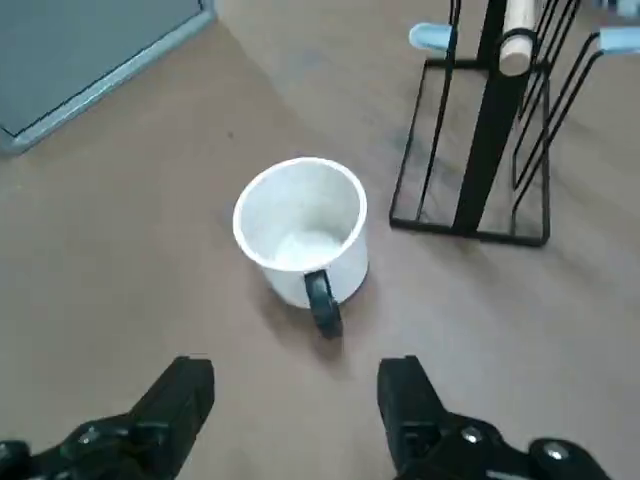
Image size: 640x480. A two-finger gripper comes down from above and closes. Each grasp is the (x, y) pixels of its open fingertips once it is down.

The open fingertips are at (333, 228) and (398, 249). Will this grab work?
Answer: Yes

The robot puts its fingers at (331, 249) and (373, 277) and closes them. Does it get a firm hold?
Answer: Yes

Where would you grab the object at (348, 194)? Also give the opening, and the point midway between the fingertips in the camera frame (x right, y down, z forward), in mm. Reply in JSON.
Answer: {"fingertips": [[338, 240], [375, 267]], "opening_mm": 36, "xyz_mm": [24, 7, 280]}

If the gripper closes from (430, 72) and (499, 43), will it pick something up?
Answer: No

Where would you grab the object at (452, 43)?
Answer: [[392, 79], [470, 79]]

